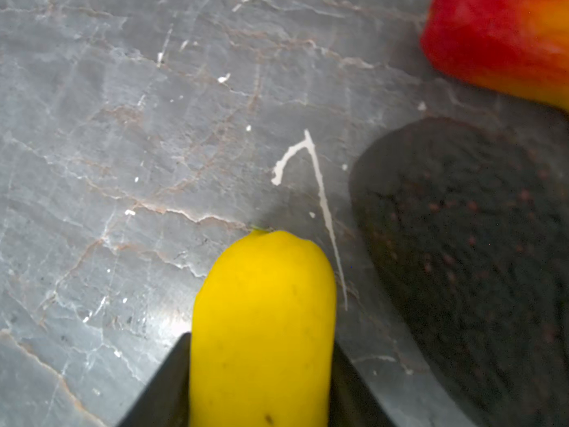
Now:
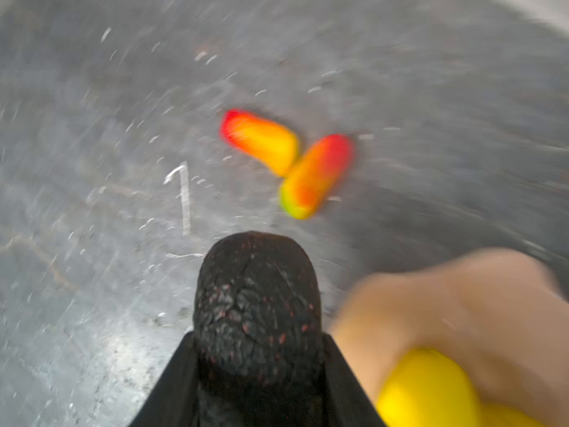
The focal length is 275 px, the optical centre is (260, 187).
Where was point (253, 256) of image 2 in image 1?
moved
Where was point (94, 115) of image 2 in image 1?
[74, 40]
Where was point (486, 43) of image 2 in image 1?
out of view
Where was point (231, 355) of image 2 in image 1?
moved
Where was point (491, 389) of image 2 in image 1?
out of view
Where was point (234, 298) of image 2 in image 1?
moved
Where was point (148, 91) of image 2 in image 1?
out of view
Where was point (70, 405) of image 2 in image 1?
out of view
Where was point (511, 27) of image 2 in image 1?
out of view
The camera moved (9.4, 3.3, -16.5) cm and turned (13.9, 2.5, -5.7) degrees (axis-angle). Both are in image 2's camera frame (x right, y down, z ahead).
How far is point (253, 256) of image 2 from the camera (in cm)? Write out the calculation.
Same point in image 1: it moved, so can't triangulate
Depth by eye ≈ 8.0 cm
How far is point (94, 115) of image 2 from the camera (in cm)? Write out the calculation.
Same point in image 1: (74, 40)
Lens distortion: small, but non-square pixels can throw off triangulation
Depth by eye ≈ 31.1 cm
